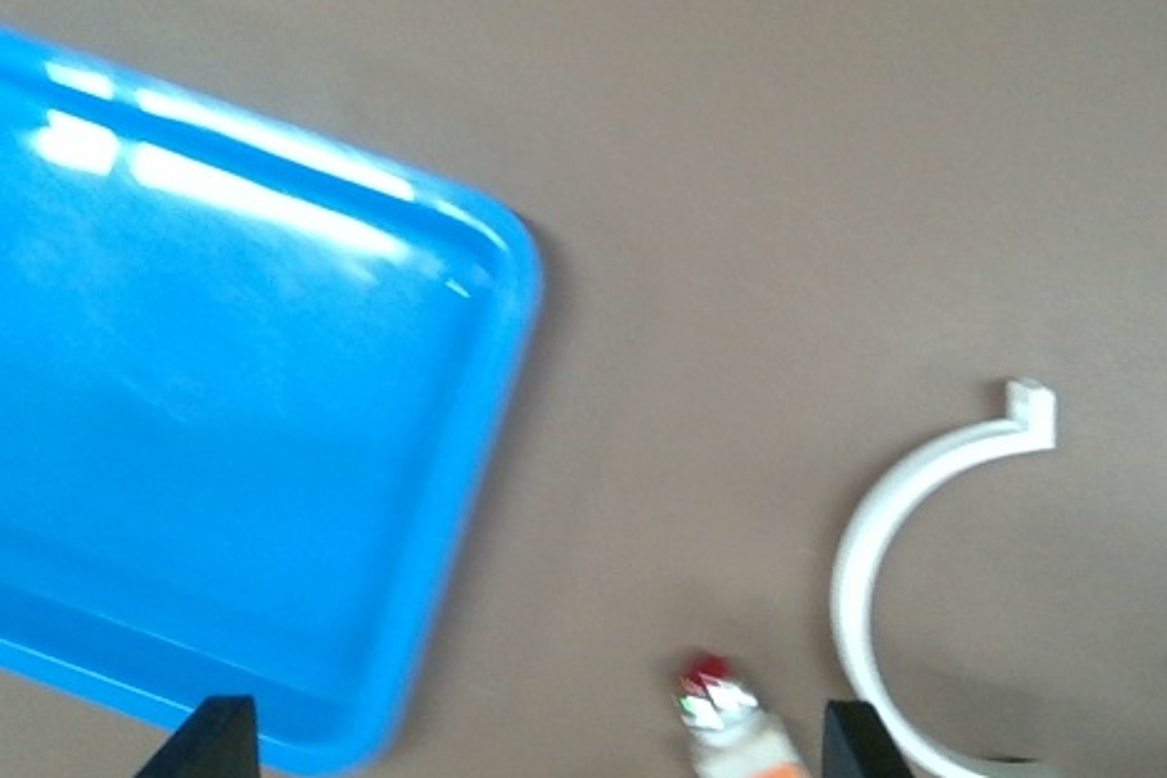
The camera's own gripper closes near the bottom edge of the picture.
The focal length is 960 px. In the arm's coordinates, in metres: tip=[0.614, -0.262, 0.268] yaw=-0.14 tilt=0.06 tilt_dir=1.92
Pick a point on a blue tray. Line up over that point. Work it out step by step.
Blue tray: pixel (159, 360)
Where the gripper would land: (596, 509)
Offset right in the picture ≈ -0.196 m
Offset up in the picture ≈ 0.071 m
Picture right, in the arm's axes = (cos(yaw), sin(yaw)) = (cos(-0.14), sin(-0.14)) = (0.990, -0.140)
Picture up, in the arm's axes = (-sin(yaw), cos(yaw)) = (0.140, 0.990)
Move = offset right × picture right + offset up × picture up = -0.196 × (0.990, -0.140) + 0.071 × (0.140, 0.990) = (-0.184, 0.098) m
Target = tip + move = (0.614, -0.262) + (-0.184, 0.098) = (0.430, -0.164) m
Length of the move = √((-0.184)² + 0.098²) = 0.208 m
Lined up before the move (within 0.02 m)? 0.208 ≥ 0.02, so no
